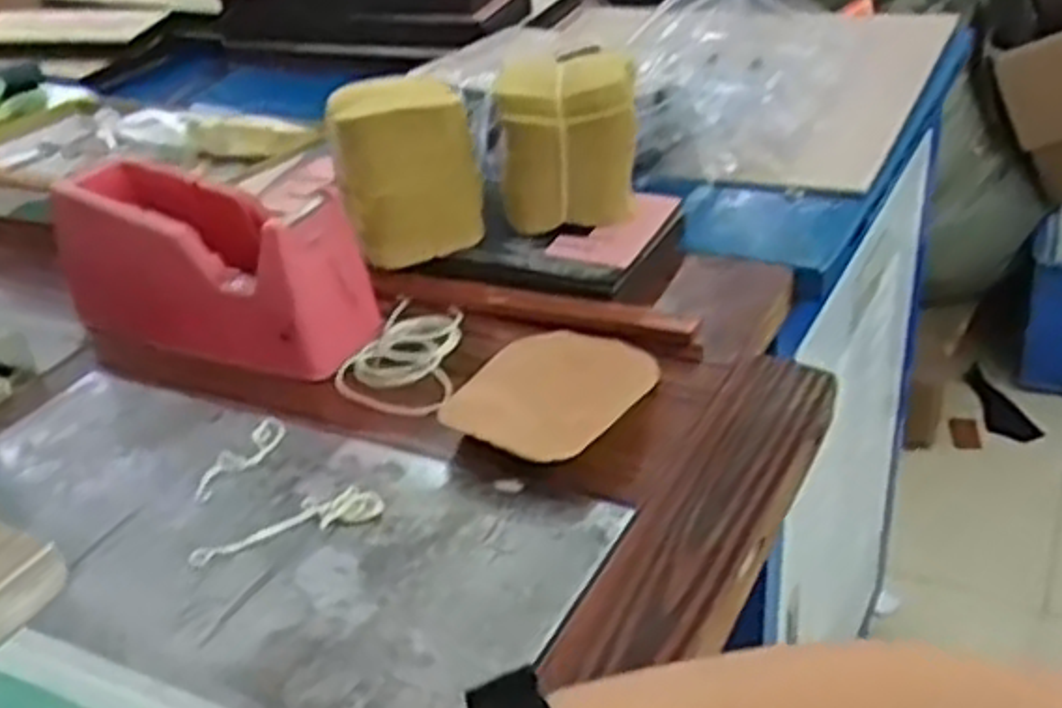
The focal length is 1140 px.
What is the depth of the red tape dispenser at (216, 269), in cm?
68.1
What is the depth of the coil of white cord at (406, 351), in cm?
66.5
